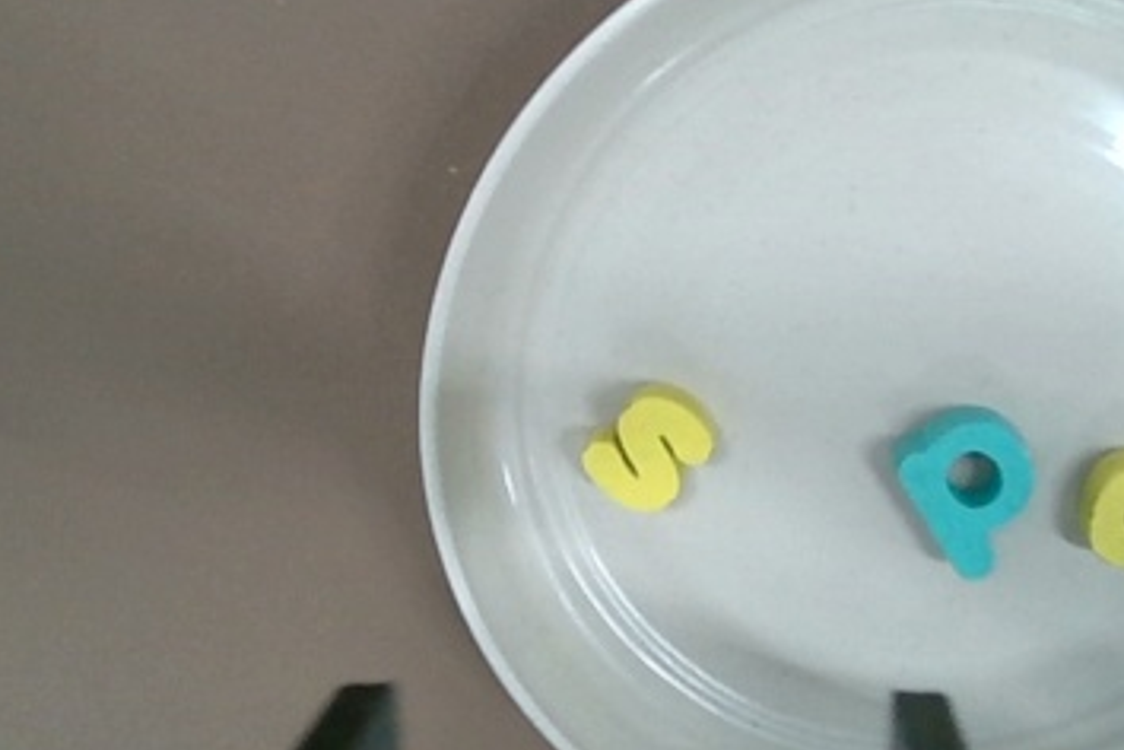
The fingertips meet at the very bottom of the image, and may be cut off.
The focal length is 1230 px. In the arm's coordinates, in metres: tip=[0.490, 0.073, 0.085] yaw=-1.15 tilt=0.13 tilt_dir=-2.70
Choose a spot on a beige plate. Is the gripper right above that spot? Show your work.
Beige plate: at (976, 173)
Spot straight below the gripper: (671, 507)
Gap right in the image ≈ 0.059 m
Gap up in the image ≈ 0.065 m
Image right, in the arm's axes = (cos(yaw), sin(yaw)) = (cos(-1.15), sin(-1.15)) = (0.408, -0.913)
Image up, in the arm's axes = (-sin(yaw), cos(yaw)) = (0.913, 0.408)
Move = gap right · image right + gap up · image up = 0.059 · (0.408, -0.913) + 0.065 · (0.913, 0.408) = (0.083, -0.027) m
New position = tip + move = (0.490, 0.073) + (0.083, -0.027) = (0.573, 0.046) m
Distance to move = √(0.083² + (-0.027)²) = 0.087 m
Lined up (within 0.02 m)? 0.087 ≥ 0.02, so no
